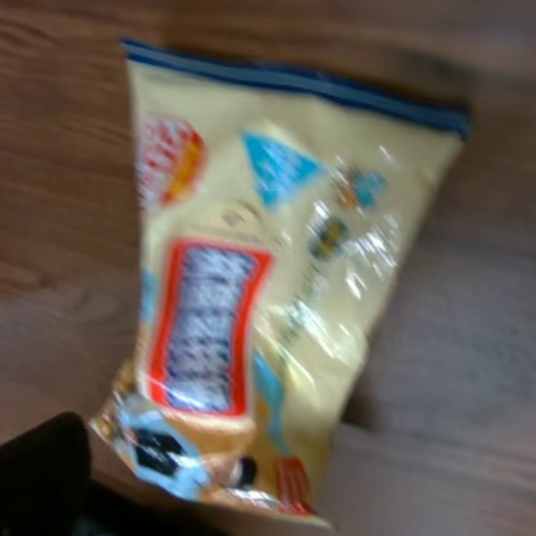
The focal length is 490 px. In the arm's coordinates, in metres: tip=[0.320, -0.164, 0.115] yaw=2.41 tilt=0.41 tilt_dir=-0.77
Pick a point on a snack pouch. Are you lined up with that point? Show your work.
Snack pouch: at (291, 163)
Spot straight below the gripper: (443, 235)
Error right in the image ≈ -0.051 m
Error up in the image ≈ 0.032 m
Image right, in the arm's axes = (cos(yaw), sin(yaw)) = (cos(2.41), sin(2.41)) = (-0.744, 0.668)
Image up, in the arm's axes = (-sin(yaw), cos(yaw)) = (-0.668, -0.744)
Move = error right × image right + error up × image up = -0.051 × (-0.744, 0.668) + 0.032 × (-0.668, -0.744) = (0.017, -0.058) m
Target = tip + move = (0.320, -0.164) + (0.017, -0.058) = (0.337, -0.222) m
Distance to move = √(0.017² + (-0.058)²) = 0.060 m
Lined up (within 0.02 m)? 0.060 ≥ 0.02, so no
